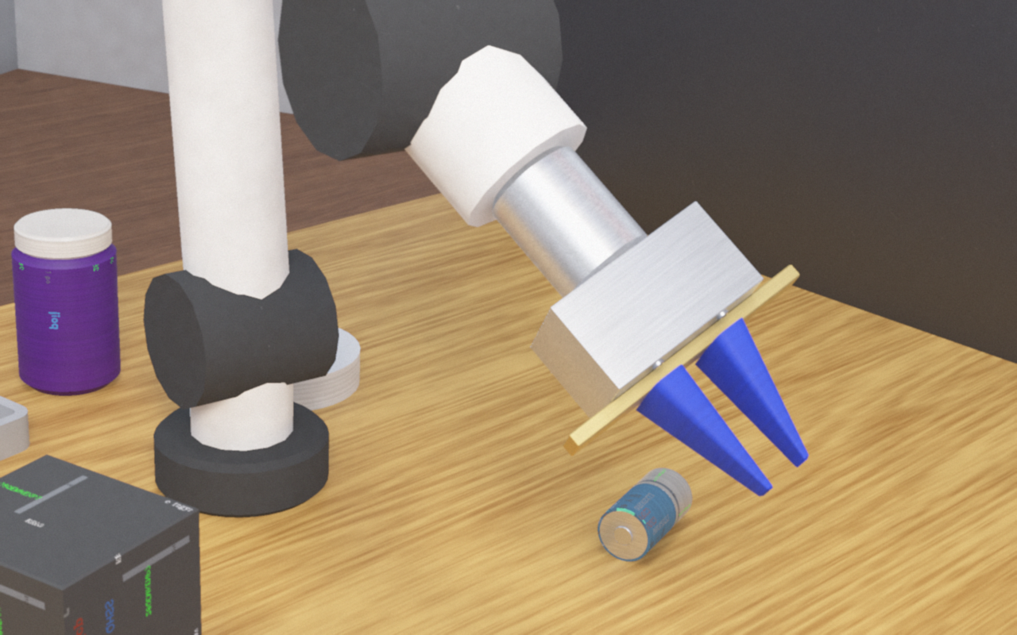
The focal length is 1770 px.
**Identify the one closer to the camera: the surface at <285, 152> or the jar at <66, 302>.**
jar at <66, 302>

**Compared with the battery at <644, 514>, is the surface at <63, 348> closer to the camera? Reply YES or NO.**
NO.

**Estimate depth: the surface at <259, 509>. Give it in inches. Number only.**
40.5

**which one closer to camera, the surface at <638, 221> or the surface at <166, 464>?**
surface at <166, 464>

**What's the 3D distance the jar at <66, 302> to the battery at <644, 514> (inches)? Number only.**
16.2

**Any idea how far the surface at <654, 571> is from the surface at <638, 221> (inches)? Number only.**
23.1

